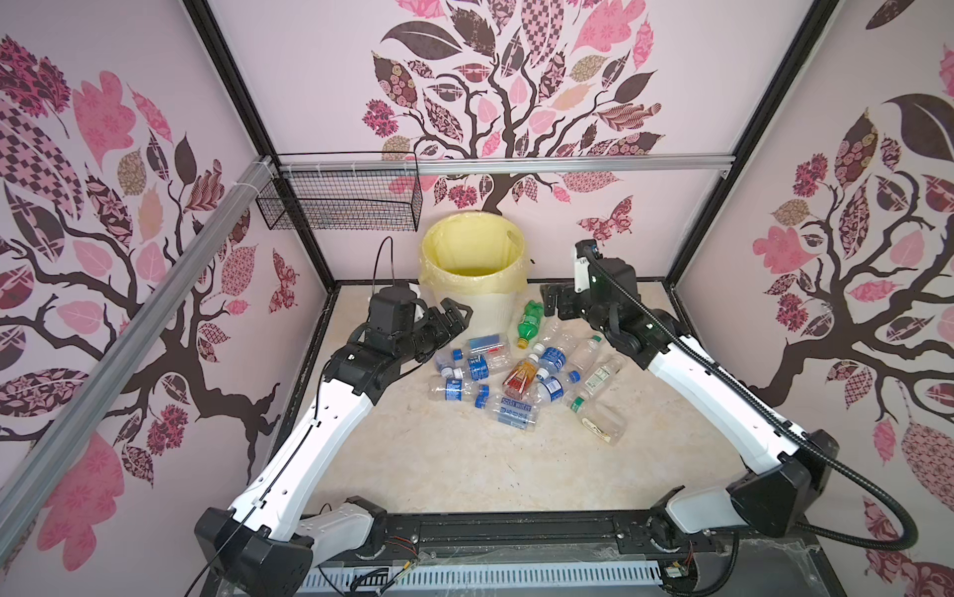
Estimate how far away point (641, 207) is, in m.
1.101
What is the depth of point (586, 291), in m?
0.651
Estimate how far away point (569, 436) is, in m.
0.898
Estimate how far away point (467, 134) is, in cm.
90.1
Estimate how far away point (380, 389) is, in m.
0.502
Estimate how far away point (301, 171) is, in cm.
92.2
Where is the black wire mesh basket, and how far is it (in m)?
(276, 219), 0.900 m
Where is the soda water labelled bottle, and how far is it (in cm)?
(516, 413), 87.4 cm
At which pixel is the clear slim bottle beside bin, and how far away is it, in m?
(444, 360), 1.012 m
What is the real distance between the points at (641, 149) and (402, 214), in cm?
64.3
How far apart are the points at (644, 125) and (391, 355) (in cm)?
83.3
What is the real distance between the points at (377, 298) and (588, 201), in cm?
78.3
